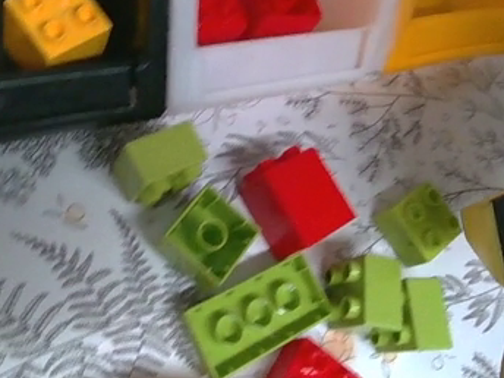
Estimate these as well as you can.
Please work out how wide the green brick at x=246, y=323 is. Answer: 3.2 cm
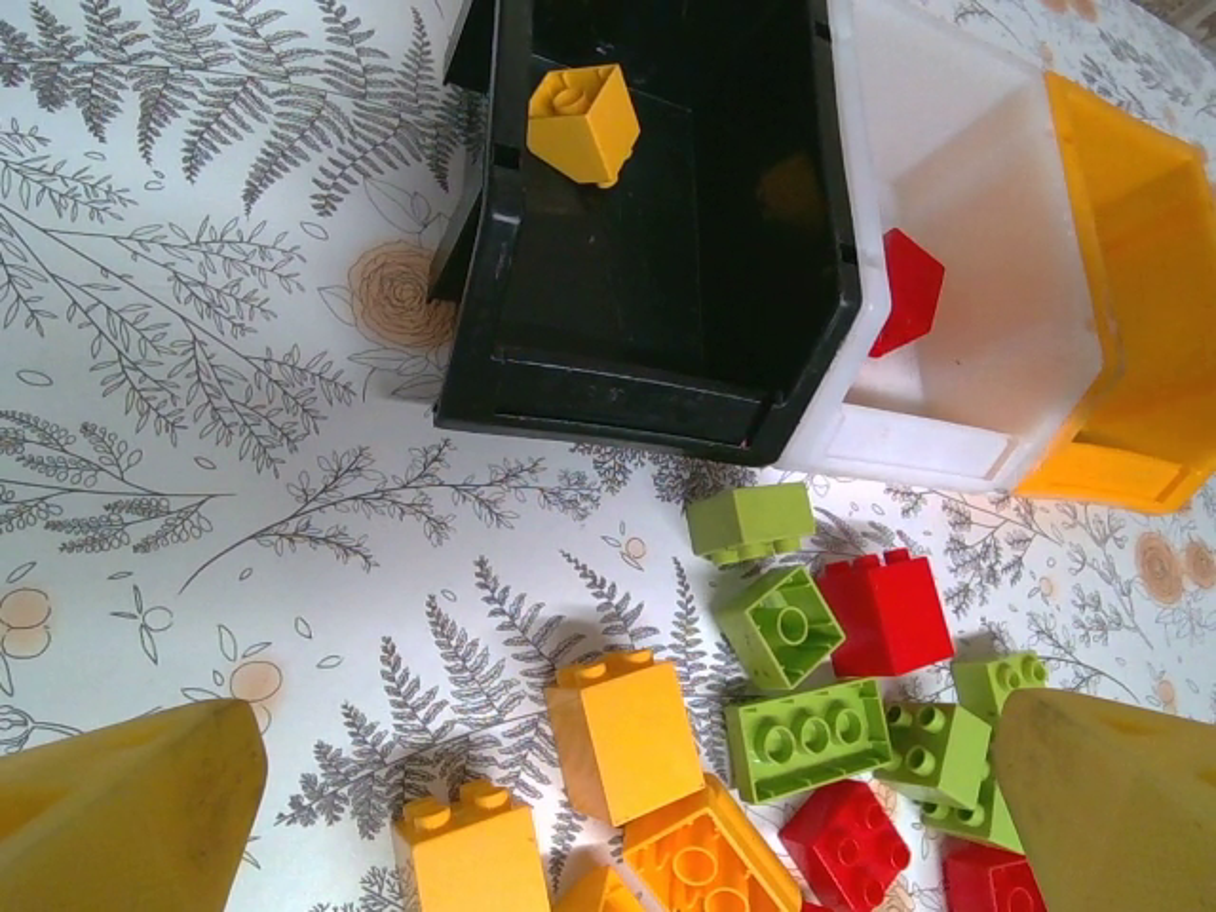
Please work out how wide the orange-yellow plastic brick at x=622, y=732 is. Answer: 4.1 cm
